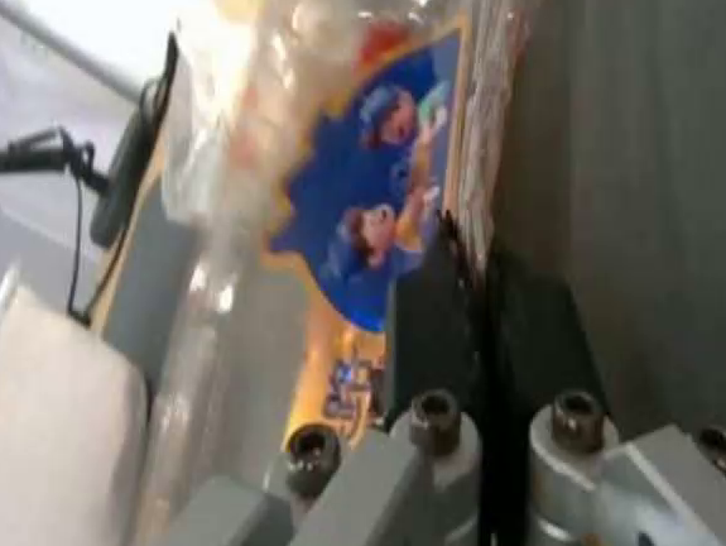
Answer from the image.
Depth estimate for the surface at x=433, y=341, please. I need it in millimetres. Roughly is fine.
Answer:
109 millimetres
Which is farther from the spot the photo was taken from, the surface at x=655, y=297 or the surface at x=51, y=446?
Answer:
The surface at x=51, y=446
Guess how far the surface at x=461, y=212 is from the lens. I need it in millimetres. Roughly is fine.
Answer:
139 millimetres
